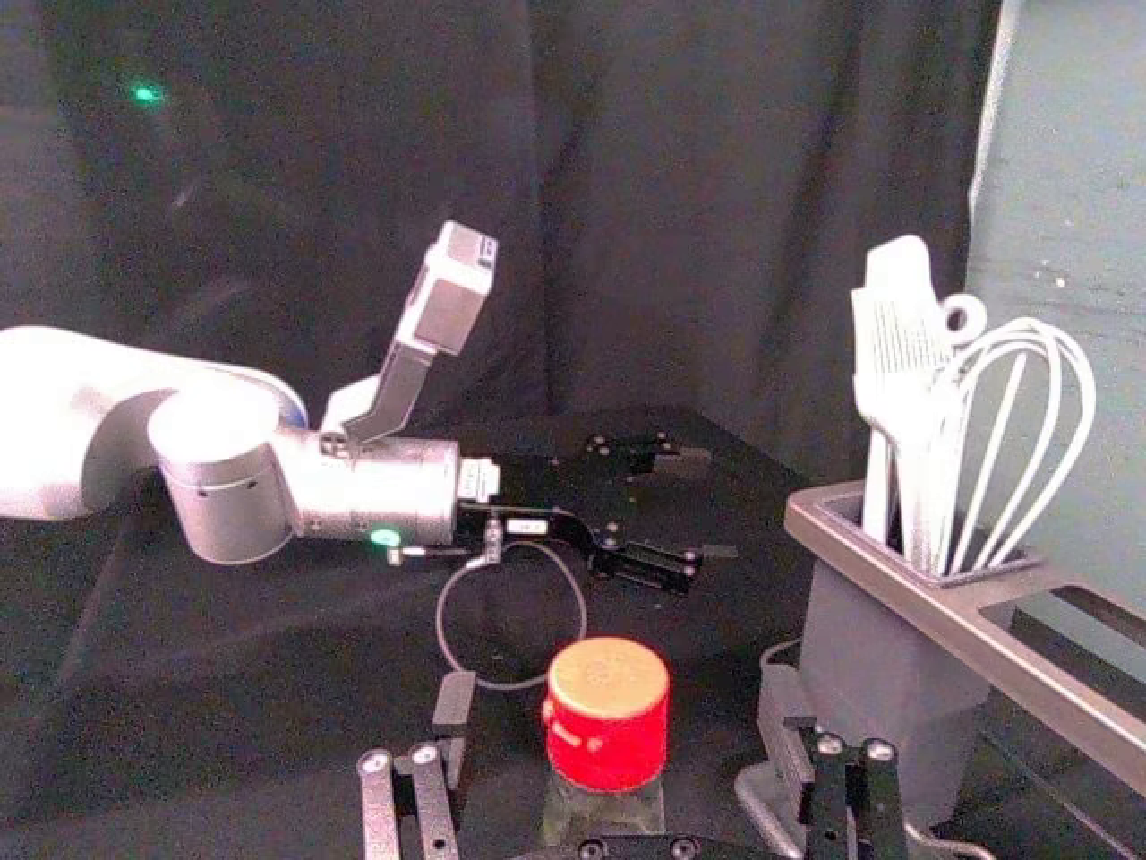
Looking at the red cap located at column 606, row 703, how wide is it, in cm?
2.9 cm
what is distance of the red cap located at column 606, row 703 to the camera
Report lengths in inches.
6.2 in
